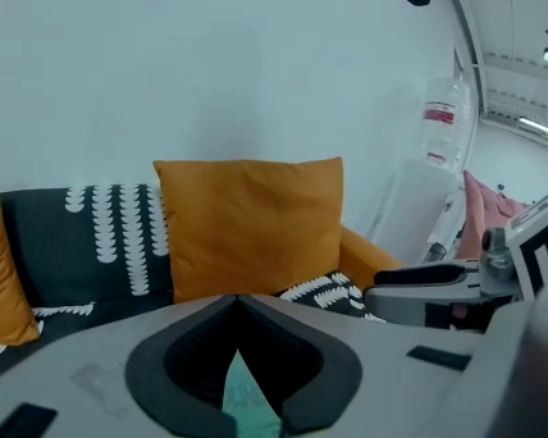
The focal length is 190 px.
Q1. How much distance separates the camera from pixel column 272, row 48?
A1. 40.6 centimetres

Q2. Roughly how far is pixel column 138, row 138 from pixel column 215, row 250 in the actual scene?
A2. 30.4 centimetres

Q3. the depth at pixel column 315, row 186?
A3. 49.1 centimetres

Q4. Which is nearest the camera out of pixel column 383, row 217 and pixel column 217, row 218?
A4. Pixel column 217, row 218

